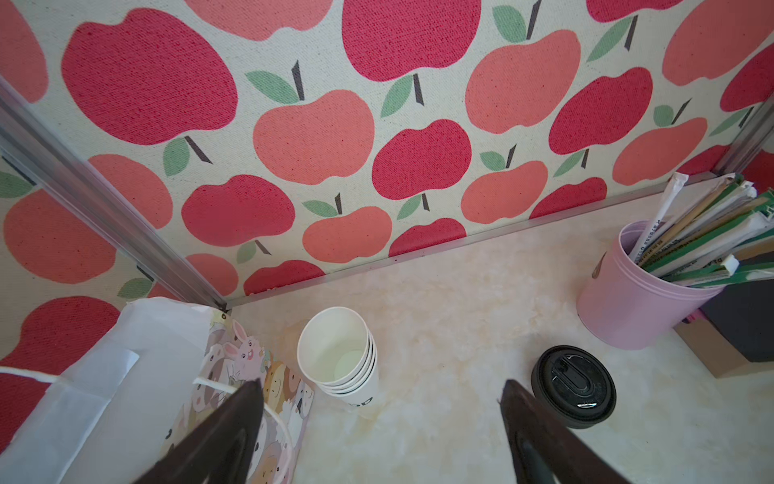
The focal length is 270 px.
**A tray lid slides in from the camera's right side. Which is hidden last: the white paper cup seen at [358, 377] or the pink cup seen at [630, 305]?
(1) the white paper cup (2) the pink cup**
1

**Of left or right, which half of the picture lacks the pink cup seen at [630, 305]?
(1) right (2) left**
2

**Gripper's trailing side when heading for the top cup seen at [345, 328], camera view: left or right?
(1) left (2) right**
2

